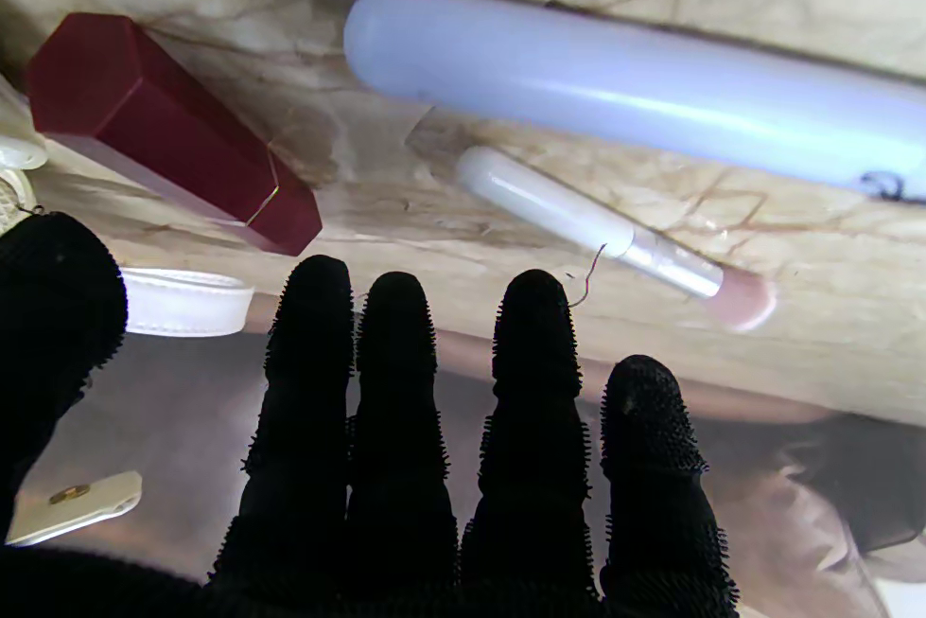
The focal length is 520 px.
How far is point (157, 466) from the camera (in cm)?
37.6
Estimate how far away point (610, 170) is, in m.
0.111
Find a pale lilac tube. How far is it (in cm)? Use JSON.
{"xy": [645, 93], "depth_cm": 6.6}
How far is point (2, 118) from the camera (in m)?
0.109
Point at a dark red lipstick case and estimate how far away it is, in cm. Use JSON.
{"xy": [167, 131], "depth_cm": 9.3}
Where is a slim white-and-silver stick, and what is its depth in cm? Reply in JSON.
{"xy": [593, 235], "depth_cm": 12.2}
